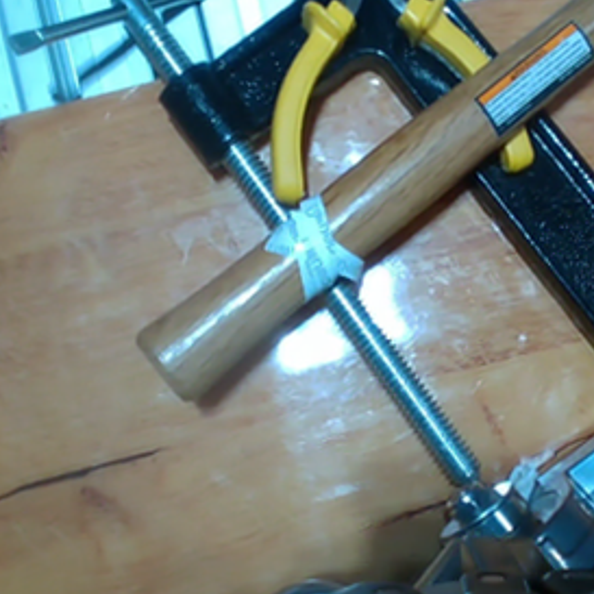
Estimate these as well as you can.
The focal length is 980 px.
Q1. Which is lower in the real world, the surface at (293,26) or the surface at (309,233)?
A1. The surface at (293,26)

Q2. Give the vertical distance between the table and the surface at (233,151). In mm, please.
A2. About 26mm

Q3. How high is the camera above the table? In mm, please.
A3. About 448mm

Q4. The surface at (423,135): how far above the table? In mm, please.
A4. About 47mm

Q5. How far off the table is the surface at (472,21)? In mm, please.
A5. About 0mm

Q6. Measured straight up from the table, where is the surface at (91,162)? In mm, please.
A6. About 0mm

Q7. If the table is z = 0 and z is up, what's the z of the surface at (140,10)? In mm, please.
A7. About 25mm

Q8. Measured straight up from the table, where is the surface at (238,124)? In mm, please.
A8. About 27mm

